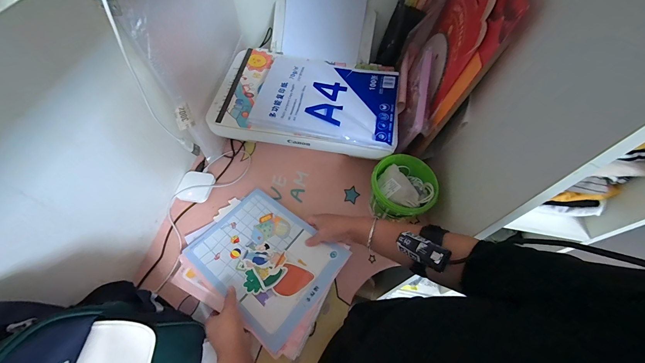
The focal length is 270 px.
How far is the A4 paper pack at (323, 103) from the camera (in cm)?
60.2
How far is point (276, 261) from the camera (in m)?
0.54
